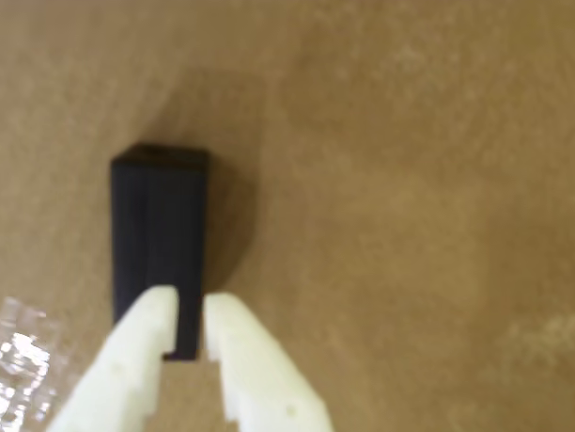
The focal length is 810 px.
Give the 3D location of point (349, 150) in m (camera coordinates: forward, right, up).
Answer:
(0.133, 0.010, 0.011)

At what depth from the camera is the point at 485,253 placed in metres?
0.141

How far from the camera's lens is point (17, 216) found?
131 mm

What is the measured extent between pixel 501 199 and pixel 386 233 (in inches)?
0.81

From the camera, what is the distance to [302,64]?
0.419 feet

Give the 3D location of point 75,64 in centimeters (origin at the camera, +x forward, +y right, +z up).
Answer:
(12.6, -3.3, 2.4)

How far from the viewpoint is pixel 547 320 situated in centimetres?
14.7

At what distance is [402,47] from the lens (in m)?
0.128

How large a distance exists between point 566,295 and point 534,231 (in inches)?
0.58

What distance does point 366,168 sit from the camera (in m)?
0.134

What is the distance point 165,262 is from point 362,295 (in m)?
0.040

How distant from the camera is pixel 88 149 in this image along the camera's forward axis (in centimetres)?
12.9

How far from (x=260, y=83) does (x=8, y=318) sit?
2.29 inches

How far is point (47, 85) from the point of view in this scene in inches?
4.96

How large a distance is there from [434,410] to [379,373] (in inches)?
0.56

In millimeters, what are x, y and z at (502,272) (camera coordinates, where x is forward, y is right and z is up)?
(143, 38, -10)

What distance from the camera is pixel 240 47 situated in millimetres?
126
